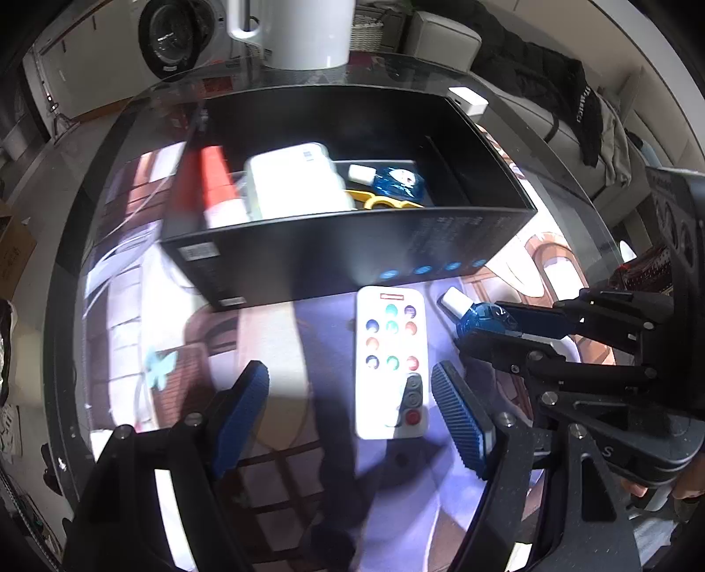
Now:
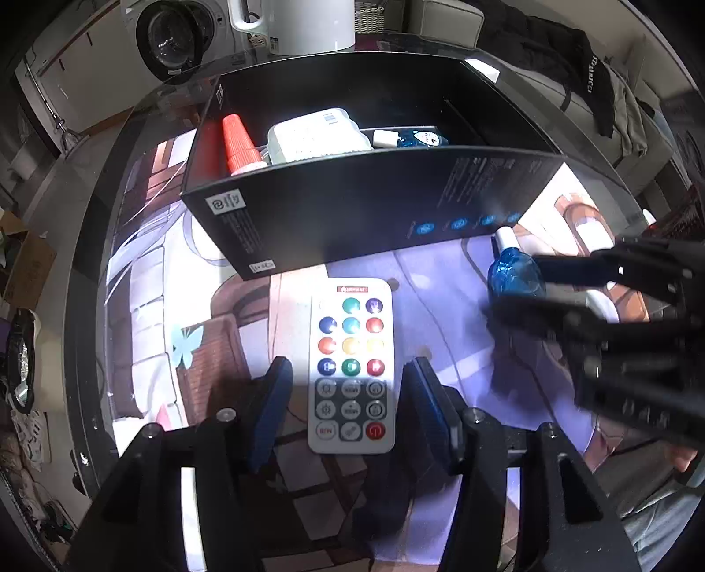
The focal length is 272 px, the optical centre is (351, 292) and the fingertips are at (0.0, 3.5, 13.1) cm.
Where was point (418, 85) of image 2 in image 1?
[400, 121]
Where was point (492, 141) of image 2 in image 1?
[466, 187]
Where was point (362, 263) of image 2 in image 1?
[328, 303]
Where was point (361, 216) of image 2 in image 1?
[328, 264]
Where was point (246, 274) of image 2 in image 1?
[217, 307]
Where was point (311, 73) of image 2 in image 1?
[295, 104]
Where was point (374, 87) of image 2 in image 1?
[356, 120]
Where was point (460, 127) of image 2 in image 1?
[438, 165]
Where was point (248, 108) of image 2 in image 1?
[230, 136]
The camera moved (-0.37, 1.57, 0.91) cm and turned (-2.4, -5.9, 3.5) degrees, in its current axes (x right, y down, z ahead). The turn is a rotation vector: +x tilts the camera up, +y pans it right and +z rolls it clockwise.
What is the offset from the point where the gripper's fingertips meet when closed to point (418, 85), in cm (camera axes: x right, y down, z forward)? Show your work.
Match in image 1: (400, 121)
Lens distortion: too large to triangulate
Depth by eye ≈ 15.8 cm
Right of the camera ≈ 5.2 cm
Down from the camera ≈ -15.9 cm
Offset = (right, down, depth) - fingertips = (5.2, -15.9, 15.8) - (0.0, 3.5, 13.1) = (5.2, -19.4, 2.7) cm
Is that point where the fingertips would close? no
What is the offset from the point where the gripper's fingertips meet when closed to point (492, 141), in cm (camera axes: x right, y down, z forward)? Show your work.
Match in image 1: (466, 187)
Lens distortion: too large to triangulate
Depth by eye ≈ 14.6 cm
Right of the camera ≈ 9.7 cm
Down from the camera ≈ -10.3 cm
Offset = (right, down, depth) - fingertips = (9.7, -10.3, 14.6) - (0.0, 3.5, 13.1) = (9.7, -13.8, 1.5) cm
Is that point where the fingertips would close? no
